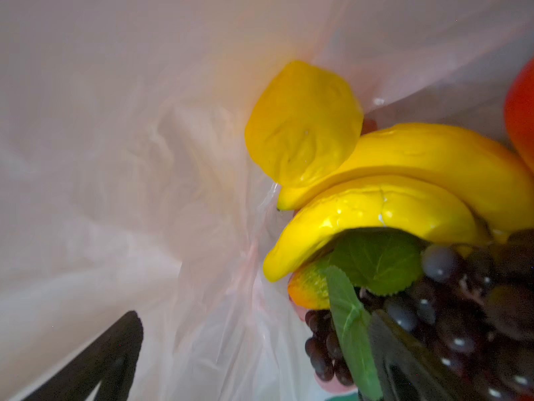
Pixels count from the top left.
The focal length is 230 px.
(1) Measured only along the gripper's pointing direction, how far away from the fingertips is the yellow fruit located at <444, 155>? In centimetres, please.
Solution: Something like 6.0 cm.
(2) I'm aiming for the yellow fruit located at <444, 155>: left or right from here?
Solution: Right for the yellow fruit located at <444, 155>.
(3) How much up or down, in gripper terms, separates the jaws' aim from the yellow fruit located at <444, 155>? In centimetres, please.
Solution: Just 4.9 cm up.
